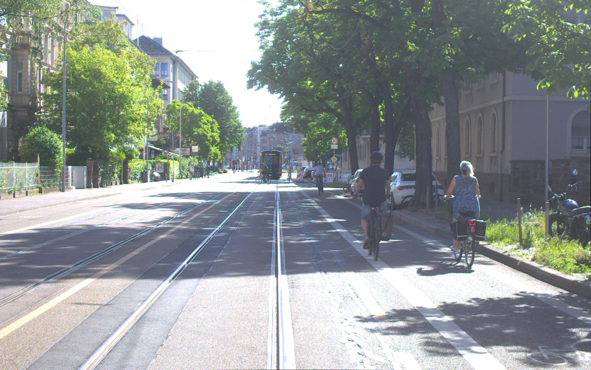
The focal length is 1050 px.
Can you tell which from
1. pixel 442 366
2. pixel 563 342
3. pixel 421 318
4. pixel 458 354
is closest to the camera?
pixel 442 366

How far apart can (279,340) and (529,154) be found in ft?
107

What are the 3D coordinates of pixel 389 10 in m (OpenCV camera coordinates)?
(3.17, -5.59, 34.71)

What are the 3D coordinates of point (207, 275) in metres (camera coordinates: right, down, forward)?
(-1.23, 1.33, 15.00)

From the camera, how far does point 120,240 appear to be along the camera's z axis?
21025mm

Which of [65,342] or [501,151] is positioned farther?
[501,151]

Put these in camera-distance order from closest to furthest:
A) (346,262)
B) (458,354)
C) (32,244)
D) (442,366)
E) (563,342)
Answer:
(442,366)
(458,354)
(563,342)
(346,262)
(32,244)

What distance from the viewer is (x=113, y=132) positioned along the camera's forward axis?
65.3 meters

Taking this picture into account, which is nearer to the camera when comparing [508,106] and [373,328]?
[373,328]

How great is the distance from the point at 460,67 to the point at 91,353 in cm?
2740

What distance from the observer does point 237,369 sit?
7937mm

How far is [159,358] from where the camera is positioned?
850 cm

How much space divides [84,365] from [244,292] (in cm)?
489

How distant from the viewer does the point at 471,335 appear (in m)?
9.87

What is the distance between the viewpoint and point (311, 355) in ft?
28.5

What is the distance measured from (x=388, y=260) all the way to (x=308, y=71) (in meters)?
44.0

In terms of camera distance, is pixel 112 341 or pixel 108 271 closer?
pixel 112 341

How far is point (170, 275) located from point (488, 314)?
5177 millimetres

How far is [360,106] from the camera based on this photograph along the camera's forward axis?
65214 millimetres

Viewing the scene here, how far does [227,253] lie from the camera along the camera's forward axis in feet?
60.2

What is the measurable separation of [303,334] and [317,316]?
3.40 feet

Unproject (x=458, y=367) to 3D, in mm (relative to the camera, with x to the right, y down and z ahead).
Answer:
(1283, 1436, 8219)

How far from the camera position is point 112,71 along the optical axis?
66.5m
